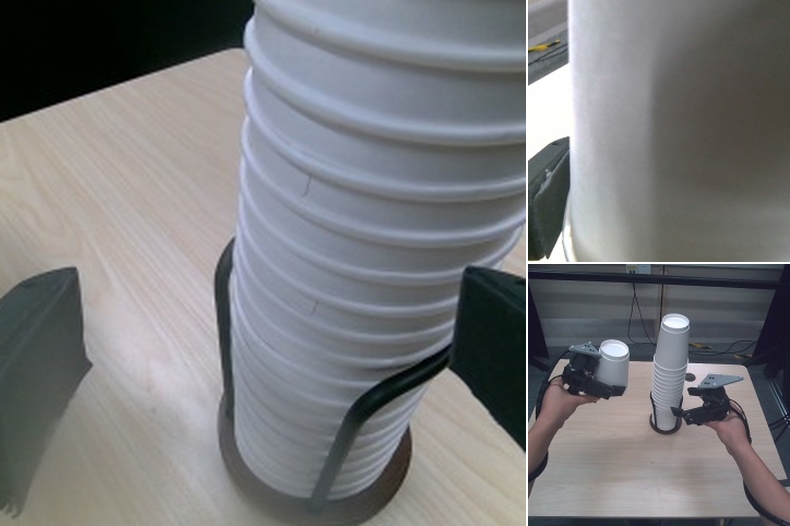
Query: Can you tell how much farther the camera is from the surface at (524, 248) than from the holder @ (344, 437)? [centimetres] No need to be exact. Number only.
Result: 22
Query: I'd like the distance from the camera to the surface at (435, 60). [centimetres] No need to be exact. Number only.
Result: 9
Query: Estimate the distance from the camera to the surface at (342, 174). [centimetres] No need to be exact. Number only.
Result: 11
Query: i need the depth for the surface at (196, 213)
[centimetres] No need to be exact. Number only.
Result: 41
